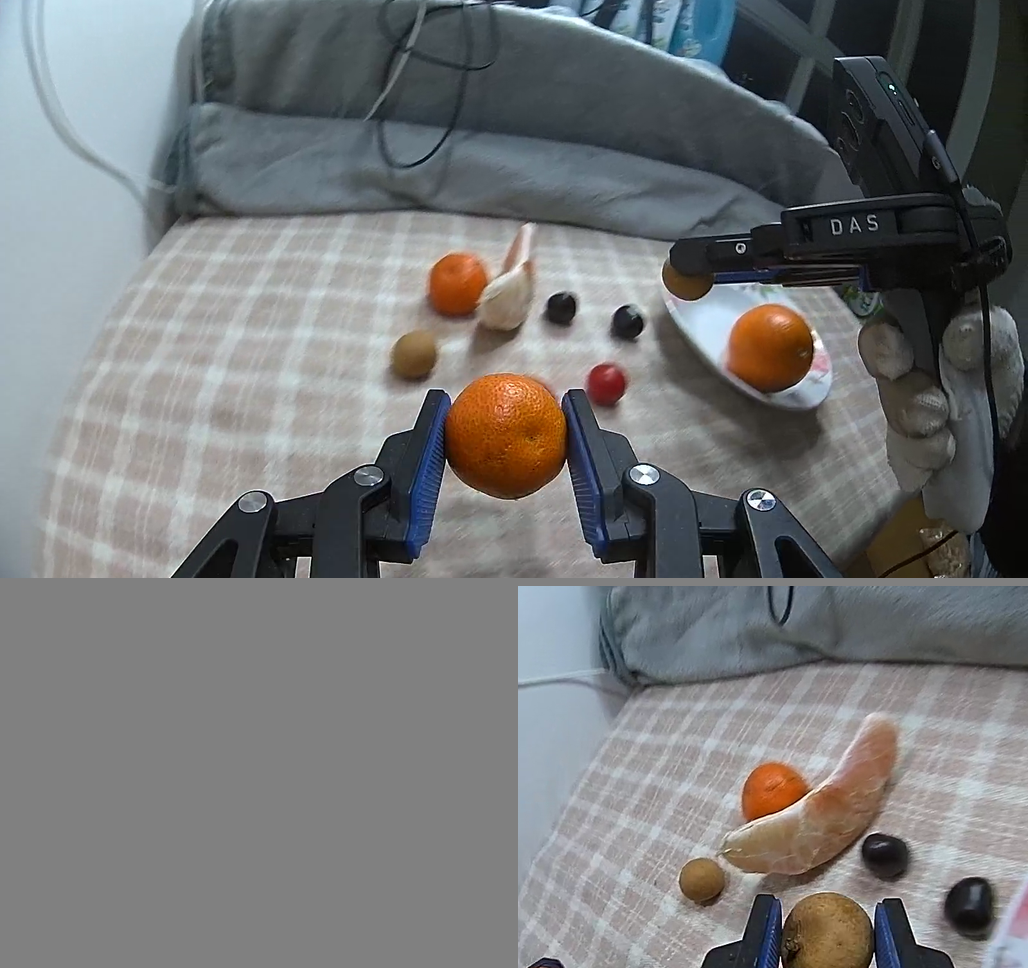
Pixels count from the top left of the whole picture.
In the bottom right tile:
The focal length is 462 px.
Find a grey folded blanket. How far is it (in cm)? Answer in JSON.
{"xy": [1007, 598], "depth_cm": 21.8}
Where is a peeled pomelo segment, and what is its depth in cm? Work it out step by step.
Location: (821, 823)
Edges: (750, 872), (899, 747)
Span in pixels = sqrt((899 - 750)^2 + (872 - 747)^2) = 194 px
Physical span ≈ 9.9 cm
Distance = focal length * physical span / span in pixels = 462 * 9.9 / 194 = 23.6 cm
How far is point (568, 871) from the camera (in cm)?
33.2
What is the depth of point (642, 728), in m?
0.398
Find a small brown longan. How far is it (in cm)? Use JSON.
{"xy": [826, 942], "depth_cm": 11.0}
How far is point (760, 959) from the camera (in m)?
0.092
